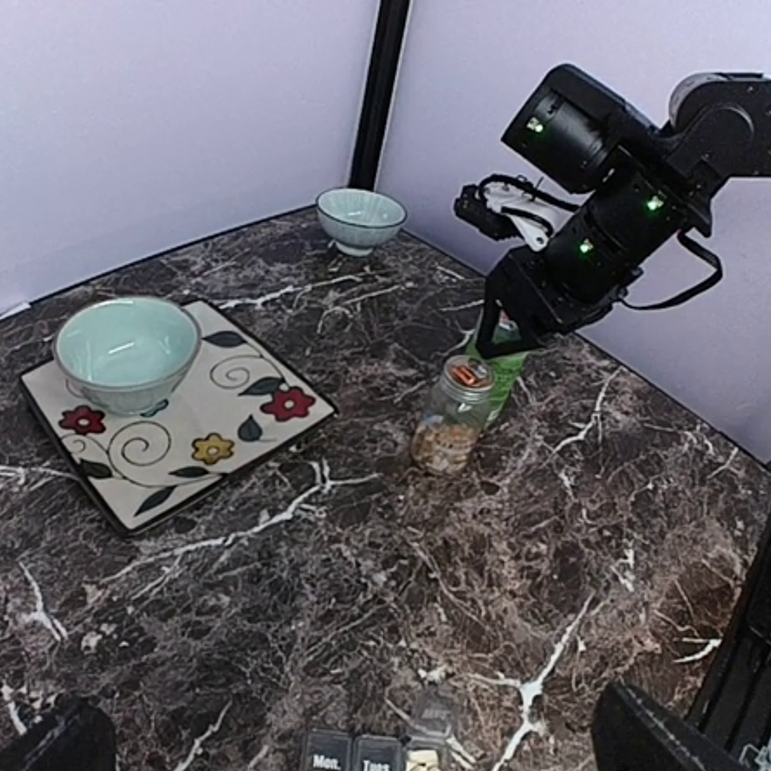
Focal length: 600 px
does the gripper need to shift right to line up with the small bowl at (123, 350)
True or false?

False.

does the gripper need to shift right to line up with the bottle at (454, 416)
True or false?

True.

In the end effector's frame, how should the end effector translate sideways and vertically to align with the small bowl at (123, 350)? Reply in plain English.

To line the gripper up with the small bowl at (123, 350) in its own frame, it should move 7.4 in to the left and 2.2 in down.

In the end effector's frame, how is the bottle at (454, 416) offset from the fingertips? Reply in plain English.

Measured from the fingertips in the end effector's frame, the bottle at (454, 416) lies 3.2 in to the right, 3.6 in down and 13.5 in forward.

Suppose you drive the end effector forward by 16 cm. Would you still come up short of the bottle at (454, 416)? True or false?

True.

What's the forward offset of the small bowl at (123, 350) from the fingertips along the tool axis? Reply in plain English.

To be level with the small bowl at (123, 350), the gripper must still advance 15.6 in.

